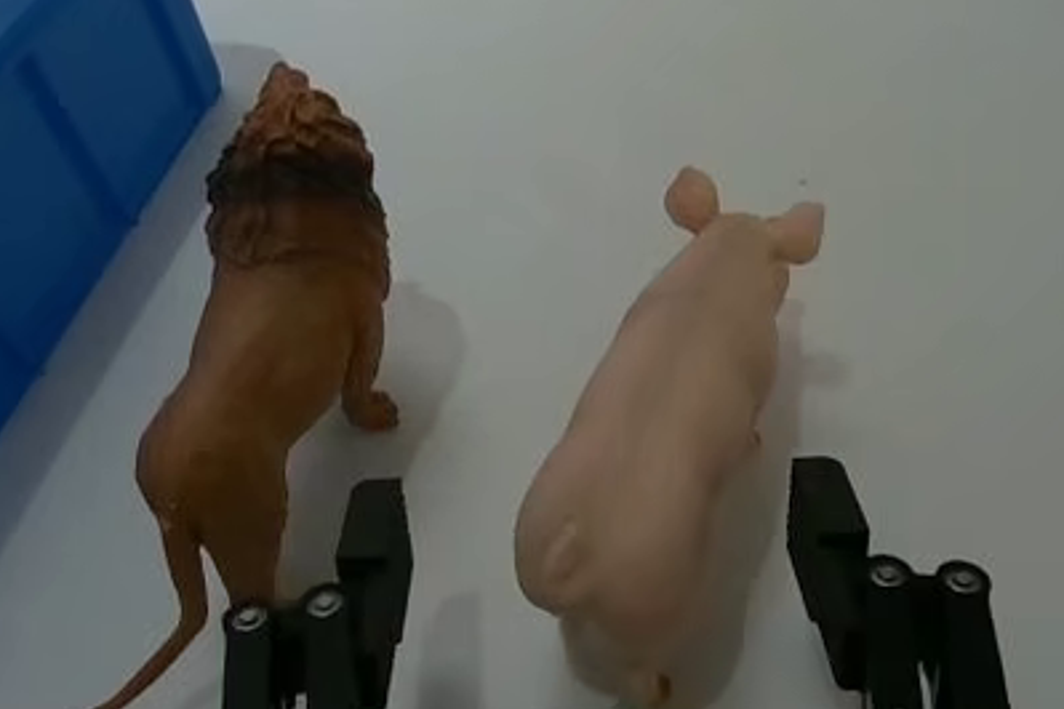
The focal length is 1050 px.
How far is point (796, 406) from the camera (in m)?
0.219
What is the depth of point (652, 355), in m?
0.179
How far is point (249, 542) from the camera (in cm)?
17.1
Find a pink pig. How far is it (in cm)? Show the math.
Pixel: (668, 409)
Endpoints: (577, 407), (747, 462)
Apparent size = √((747 − 577)² + (462 − 407)²) = 179 px
Actual size ≈ 3.0 cm
Distance = focal length × actual size / apparent size = 1050 × 3.0 / 179 = 17.6 cm
